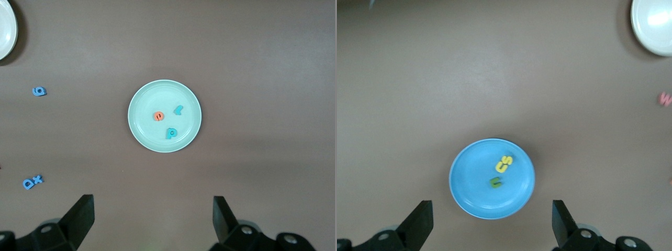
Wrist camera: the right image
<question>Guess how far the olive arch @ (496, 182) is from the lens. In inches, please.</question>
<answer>19.4</answer>
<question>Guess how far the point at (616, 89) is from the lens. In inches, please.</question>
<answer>19.7</answer>
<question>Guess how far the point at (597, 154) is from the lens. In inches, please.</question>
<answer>20.4</answer>
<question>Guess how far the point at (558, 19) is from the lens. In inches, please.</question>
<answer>18.2</answer>
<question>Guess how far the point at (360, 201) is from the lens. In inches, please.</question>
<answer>18.6</answer>
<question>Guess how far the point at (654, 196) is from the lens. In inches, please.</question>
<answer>21.7</answer>
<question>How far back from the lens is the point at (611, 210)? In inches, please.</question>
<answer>21.4</answer>
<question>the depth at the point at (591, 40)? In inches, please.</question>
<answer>18.8</answer>
